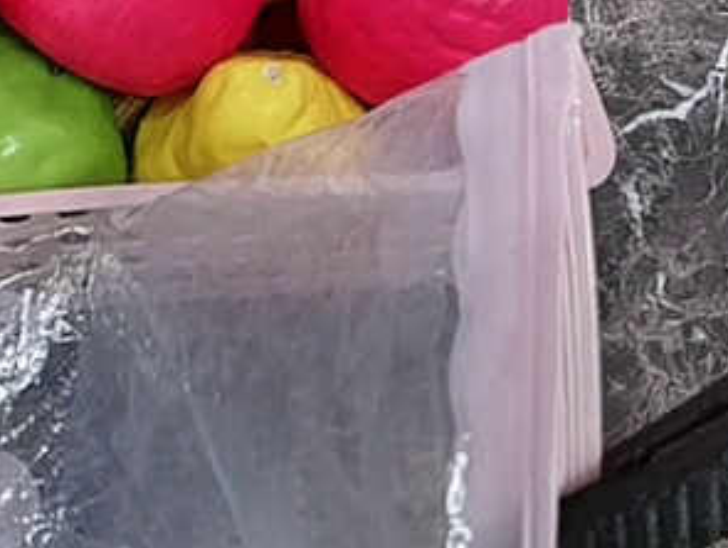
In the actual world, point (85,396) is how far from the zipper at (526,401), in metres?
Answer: 0.181
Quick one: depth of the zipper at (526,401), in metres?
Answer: 0.091
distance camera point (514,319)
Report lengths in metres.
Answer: 0.092
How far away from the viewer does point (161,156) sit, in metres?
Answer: 0.227
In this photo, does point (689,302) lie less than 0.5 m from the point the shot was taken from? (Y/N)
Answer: Y
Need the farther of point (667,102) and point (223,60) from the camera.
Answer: point (667,102)
